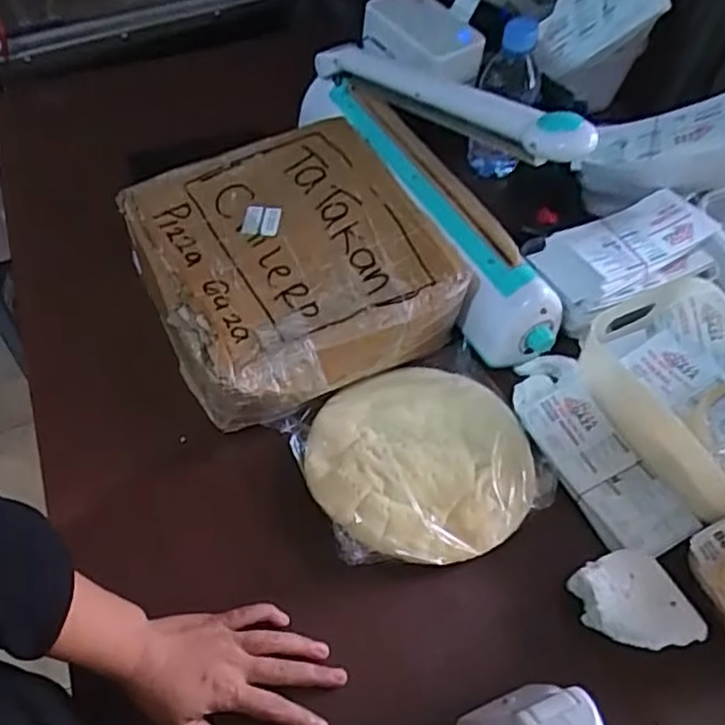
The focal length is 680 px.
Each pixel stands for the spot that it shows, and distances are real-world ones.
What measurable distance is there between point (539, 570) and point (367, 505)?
0.147 metres

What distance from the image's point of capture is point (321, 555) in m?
0.550

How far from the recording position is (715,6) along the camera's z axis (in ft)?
2.871

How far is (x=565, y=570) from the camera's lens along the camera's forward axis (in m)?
0.560

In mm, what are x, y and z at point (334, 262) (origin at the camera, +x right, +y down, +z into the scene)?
(-29, -89, 643)

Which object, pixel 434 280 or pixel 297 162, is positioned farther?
pixel 297 162

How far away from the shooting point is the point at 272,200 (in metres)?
0.680

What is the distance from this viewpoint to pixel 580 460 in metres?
0.615

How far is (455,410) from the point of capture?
0.630 metres

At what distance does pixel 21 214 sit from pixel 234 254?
62.8 centimetres

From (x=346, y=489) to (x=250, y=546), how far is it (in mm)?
94

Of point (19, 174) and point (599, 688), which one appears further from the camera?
point (19, 174)

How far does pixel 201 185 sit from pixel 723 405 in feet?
1.668

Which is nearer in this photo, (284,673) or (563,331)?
(284,673)

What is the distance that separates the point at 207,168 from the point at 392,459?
1.100 feet

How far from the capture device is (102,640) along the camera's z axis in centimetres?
40.9

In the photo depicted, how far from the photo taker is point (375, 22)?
3.020 ft

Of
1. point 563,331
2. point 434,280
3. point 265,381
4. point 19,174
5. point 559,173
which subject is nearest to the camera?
point 265,381

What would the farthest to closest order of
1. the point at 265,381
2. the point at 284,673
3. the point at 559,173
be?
1. the point at 559,173
2. the point at 265,381
3. the point at 284,673

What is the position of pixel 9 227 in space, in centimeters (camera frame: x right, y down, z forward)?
(-58.7, -22.3, 110.8)

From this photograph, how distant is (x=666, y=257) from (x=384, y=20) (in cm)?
46.7

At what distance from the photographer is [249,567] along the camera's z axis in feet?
1.776

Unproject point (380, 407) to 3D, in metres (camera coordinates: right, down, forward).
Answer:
(0.014, 0.043, 0.630)
